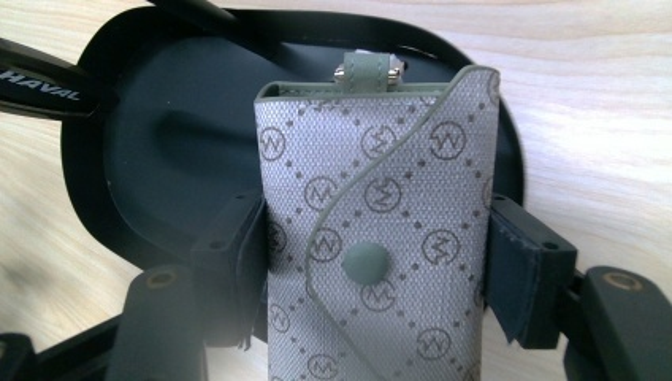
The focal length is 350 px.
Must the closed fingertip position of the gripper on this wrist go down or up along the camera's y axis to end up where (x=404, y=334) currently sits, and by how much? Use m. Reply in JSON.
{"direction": "down", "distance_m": 0.026}

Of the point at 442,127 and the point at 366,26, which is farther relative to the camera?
the point at 366,26

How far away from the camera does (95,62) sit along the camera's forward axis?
242 millimetres

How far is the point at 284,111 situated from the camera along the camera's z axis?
0.074 meters

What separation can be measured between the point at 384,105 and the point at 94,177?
26.6cm

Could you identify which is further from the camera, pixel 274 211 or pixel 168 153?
pixel 168 153

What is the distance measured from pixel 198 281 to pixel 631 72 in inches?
6.37

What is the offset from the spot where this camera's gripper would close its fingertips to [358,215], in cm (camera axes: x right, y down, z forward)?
(-0.4, -0.1, -3.8)

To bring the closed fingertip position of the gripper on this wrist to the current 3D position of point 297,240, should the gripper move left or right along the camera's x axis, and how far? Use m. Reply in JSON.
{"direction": "left", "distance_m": 0.018}

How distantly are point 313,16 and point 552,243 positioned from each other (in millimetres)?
138

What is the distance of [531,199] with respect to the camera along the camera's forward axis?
14.1 centimetres

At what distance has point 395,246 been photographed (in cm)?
7.5

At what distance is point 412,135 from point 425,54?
0.104 metres

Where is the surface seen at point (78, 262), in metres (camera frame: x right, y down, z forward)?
(-0.212, 0.060, 0.282)

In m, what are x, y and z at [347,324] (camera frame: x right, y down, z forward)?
(0.003, 0.031, 0.079)

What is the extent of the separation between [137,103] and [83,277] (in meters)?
0.150

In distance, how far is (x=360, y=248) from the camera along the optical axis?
0.075m

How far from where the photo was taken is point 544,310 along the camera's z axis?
0.222 ft

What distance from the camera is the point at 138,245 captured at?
233 mm

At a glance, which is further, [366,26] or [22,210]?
[22,210]

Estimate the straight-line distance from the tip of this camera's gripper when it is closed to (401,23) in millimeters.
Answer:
77

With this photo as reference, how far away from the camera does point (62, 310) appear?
29.2 centimetres

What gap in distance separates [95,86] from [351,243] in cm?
20.4

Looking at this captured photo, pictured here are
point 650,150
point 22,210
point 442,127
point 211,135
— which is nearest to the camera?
point 442,127

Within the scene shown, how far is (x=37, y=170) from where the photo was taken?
0.314 meters

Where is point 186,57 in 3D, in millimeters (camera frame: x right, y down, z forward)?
(-100, -88, 229)

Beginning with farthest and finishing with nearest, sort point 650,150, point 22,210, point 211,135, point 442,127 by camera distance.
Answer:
point 22,210 > point 211,135 > point 650,150 > point 442,127
